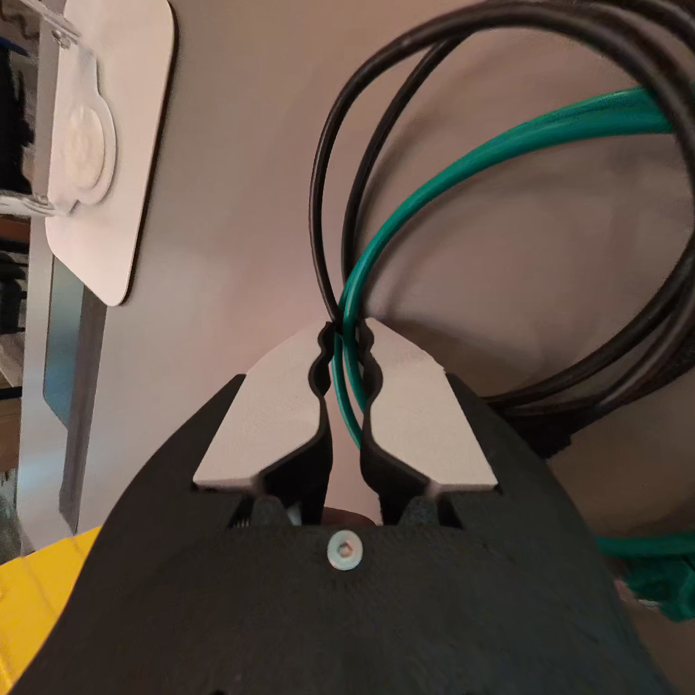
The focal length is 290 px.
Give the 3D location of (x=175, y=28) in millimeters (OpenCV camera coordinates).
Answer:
(-114, -212, 193)

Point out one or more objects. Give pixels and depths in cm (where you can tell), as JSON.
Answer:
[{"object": "black cord", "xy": [317, 189]}, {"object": "white adhesive hook plate", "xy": [101, 150], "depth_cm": 23.2}, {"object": "beige table", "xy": [234, 188], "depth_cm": 18.4}, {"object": "green ethernet cord", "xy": [450, 176]}, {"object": "yellow bin", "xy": [34, 616], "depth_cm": 18.2}, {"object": "green plug", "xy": [661, 587], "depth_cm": 9.7}]

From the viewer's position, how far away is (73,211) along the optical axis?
0.275 meters

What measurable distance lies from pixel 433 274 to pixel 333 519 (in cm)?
14.4

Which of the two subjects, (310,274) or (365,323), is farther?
(310,274)

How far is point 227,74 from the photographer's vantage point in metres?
0.177

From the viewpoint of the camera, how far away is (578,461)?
11.4 cm

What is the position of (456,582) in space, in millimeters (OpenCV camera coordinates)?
(17, 36, 45)

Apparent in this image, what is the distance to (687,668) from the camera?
10.3 centimetres

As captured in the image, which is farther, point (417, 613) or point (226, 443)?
point (226, 443)

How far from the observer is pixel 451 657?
0.127ft

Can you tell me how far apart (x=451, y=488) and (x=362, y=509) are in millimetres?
118

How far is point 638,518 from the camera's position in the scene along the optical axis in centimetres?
10.6

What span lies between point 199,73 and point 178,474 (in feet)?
0.805

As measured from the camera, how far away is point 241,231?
0.185 meters

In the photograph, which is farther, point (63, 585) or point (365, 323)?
point (63, 585)

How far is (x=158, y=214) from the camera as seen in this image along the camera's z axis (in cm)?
22.3

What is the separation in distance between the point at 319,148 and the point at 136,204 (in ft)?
0.626
